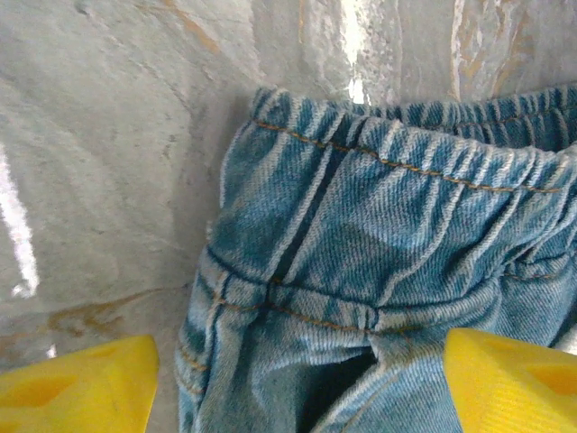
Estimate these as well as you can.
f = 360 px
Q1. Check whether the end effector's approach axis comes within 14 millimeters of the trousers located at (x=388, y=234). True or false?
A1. False.

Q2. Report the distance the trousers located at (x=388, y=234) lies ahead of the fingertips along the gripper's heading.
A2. Approximately 28 millimeters.

